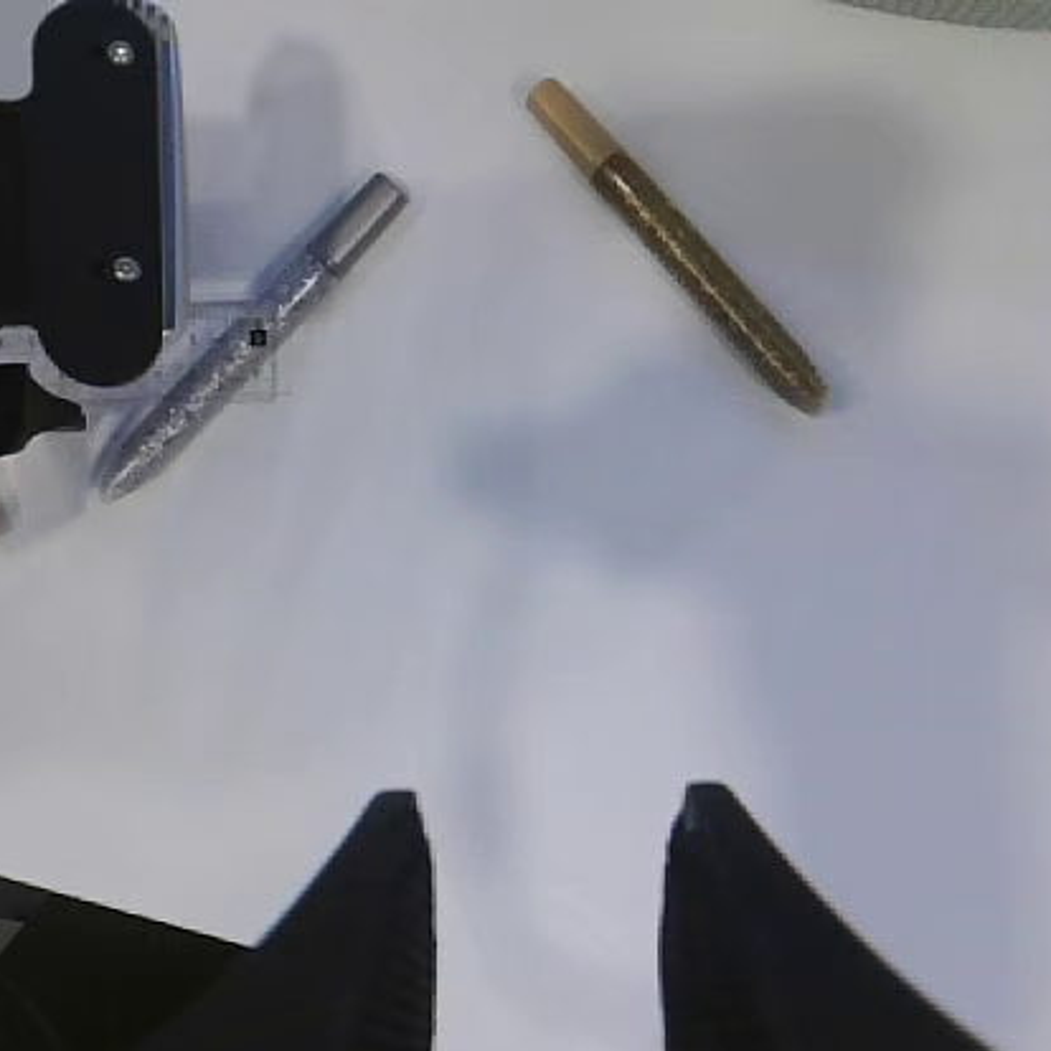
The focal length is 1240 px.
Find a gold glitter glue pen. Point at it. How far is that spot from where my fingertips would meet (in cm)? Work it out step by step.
Where the fingertips would meet: at (541, 825), depth ~ 12.1 cm
Gold glitter glue pen: at (742, 318), depth ~ 36.5 cm
Ahead = object depth - fingertip depth = 36.5 - 12.1 = 24.4 cm
Right of the fingertips ~ 5.7 cm
Down from the fingertips ~ -9.7 cm
Total distance = sqrt(ahead**2 + right**2 + down**2) = sqrt(24.4**2 + 5.7**2 + (-9.7)**2) = 26.9 cm
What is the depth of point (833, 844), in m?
0.360
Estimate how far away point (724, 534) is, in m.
0.370
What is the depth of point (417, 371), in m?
0.383
